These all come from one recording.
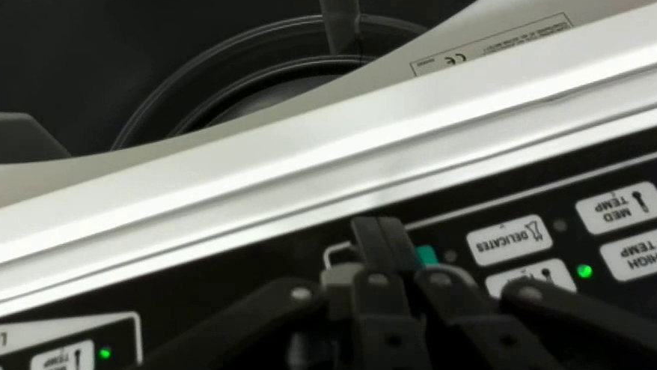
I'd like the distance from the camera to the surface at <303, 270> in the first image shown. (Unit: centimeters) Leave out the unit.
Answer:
18.8
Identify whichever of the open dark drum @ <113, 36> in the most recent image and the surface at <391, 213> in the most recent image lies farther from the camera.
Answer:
open dark drum @ <113, 36> in the most recent image
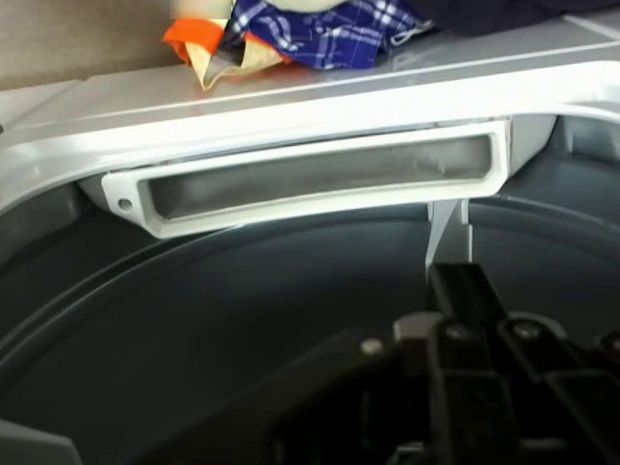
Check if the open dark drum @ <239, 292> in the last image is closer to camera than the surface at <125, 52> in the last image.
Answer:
yes
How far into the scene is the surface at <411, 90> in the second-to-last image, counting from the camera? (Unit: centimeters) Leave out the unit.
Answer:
21.5
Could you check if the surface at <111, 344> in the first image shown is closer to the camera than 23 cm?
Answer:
yes
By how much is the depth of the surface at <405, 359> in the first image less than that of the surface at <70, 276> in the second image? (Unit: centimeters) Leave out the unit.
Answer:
54.4
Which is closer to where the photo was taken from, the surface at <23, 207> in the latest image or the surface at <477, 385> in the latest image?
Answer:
surface at <477, 385> in the latest image
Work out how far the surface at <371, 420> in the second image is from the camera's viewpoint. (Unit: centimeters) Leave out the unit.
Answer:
12.1
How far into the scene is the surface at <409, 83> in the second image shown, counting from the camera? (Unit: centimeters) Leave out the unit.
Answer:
62.8
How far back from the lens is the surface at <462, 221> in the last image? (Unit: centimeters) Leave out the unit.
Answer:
72.8
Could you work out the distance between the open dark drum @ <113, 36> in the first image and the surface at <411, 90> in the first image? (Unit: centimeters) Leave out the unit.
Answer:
66.5
